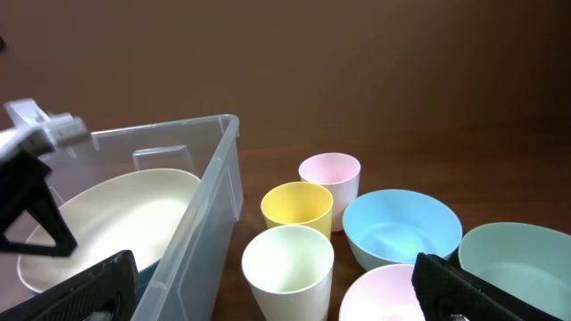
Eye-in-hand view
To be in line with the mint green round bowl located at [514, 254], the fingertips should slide 232 mm right.
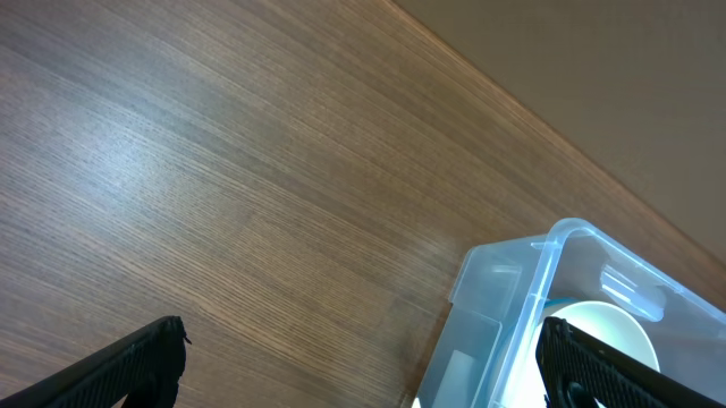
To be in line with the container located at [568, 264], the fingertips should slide 189 mm right.
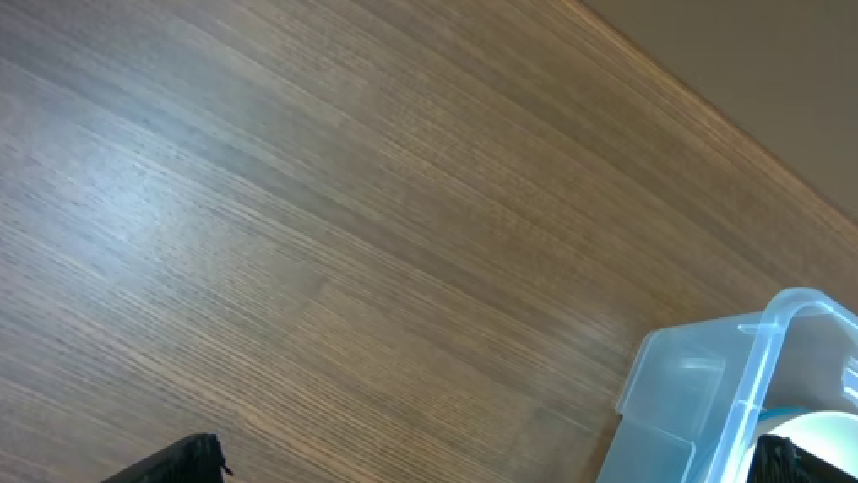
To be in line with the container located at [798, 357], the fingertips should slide 204 mm right.
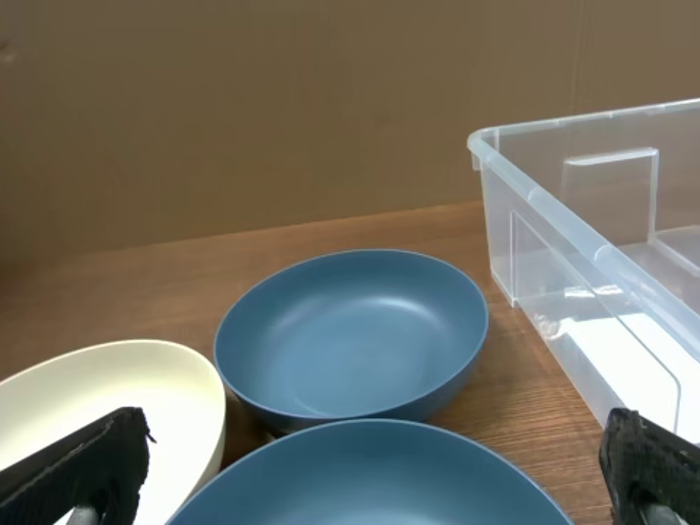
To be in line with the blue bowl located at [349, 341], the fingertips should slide 24 mm left.
